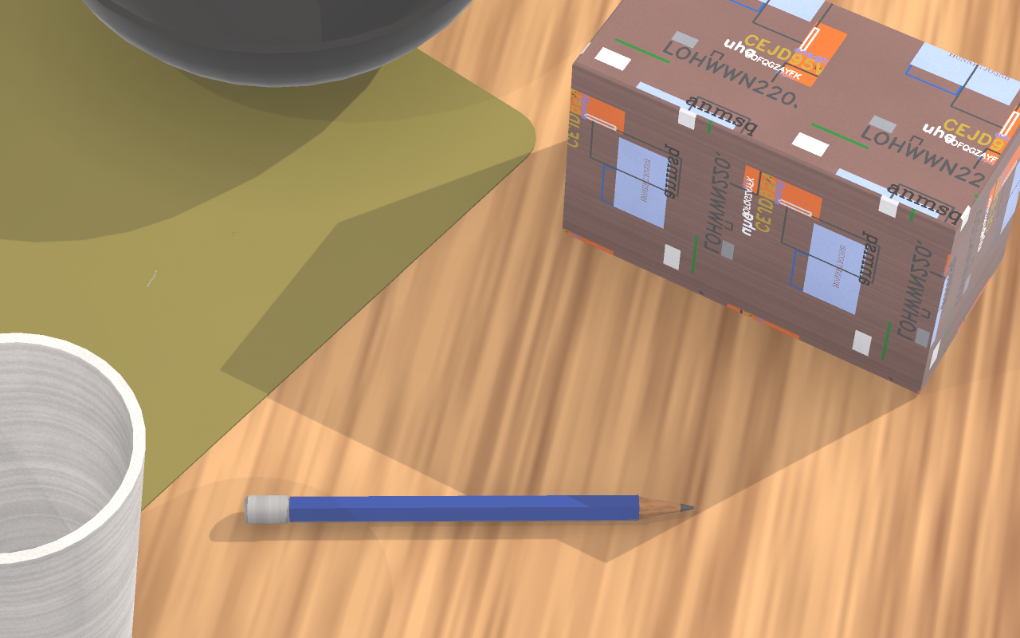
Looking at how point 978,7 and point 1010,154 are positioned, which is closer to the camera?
point 1010,154

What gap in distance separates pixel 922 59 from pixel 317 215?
189 mm

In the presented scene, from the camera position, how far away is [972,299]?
881 millimetres

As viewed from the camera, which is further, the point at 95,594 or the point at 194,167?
the point at 194,167

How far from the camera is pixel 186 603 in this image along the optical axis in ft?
2.681

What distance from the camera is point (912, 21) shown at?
960 millimetres

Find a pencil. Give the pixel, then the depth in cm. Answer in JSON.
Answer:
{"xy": [454, 508], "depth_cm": 83.0}

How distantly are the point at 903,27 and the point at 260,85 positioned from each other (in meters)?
0.210

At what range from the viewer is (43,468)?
2.580 ft

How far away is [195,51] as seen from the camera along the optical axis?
882mm

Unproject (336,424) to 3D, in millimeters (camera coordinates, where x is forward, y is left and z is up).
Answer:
(856, 50, -30)

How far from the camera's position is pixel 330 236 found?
0.898 meters

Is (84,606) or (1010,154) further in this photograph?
(1010,154)

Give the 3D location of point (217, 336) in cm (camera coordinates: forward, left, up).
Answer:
(87.4, 8.5, -0.5)

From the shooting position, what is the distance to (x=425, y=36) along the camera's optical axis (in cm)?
90.0

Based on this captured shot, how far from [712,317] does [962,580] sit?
0.112 metres

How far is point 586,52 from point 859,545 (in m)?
0.158

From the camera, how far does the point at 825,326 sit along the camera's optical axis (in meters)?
0.867
